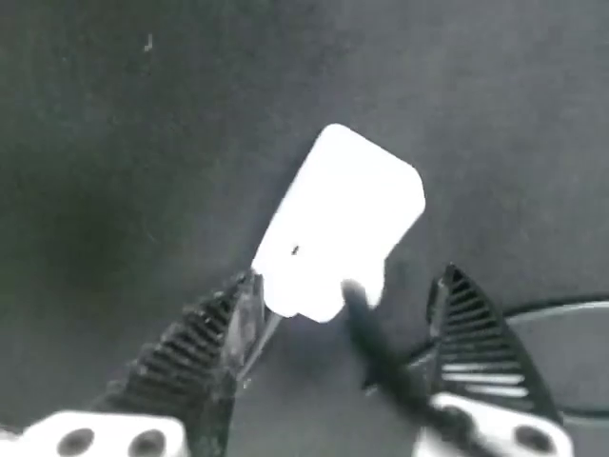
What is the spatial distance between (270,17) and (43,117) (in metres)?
0.067

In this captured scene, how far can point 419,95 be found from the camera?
0.115m

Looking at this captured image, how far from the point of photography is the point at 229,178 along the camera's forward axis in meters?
0.125

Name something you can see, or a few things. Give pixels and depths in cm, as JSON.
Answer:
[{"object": "white plastic connector block", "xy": [343, 210], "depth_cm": 11.7}]

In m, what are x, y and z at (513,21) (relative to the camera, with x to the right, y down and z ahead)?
(0.053, -0.049, 0.107)

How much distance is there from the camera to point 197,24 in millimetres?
108

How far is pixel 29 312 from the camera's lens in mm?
145

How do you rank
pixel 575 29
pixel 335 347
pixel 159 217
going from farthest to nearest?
pixel 335 347, pixel 159 217, pixel 575 29

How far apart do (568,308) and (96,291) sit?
0.154 meters

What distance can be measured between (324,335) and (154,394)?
0.252 feet

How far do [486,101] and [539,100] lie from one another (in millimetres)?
14

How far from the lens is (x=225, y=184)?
12.5cm

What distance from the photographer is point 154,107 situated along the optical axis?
0.116 metres

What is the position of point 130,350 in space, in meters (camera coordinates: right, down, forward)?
(-0.059, 0.045, 0.152)

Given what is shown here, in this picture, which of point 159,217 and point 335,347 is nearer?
point 159,217

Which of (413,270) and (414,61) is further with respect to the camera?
(413,270)

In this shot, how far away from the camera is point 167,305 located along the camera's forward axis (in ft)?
0.470

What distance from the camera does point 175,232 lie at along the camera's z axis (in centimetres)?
13.2
